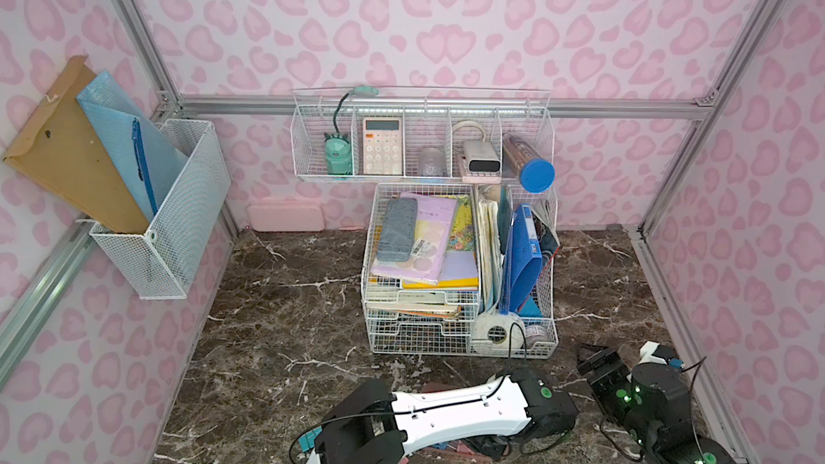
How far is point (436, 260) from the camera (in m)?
0.868
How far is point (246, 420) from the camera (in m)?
0.890
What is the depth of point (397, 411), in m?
0.490
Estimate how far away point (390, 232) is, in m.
0.884
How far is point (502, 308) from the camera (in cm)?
92.1
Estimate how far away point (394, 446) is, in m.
0.462
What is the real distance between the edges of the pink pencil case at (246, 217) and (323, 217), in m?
0.216
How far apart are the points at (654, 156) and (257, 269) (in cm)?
106.6
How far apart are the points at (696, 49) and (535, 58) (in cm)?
32.9
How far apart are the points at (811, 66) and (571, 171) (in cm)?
48.3
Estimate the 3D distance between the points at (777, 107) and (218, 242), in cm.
132.5
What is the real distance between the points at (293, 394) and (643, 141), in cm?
101.4
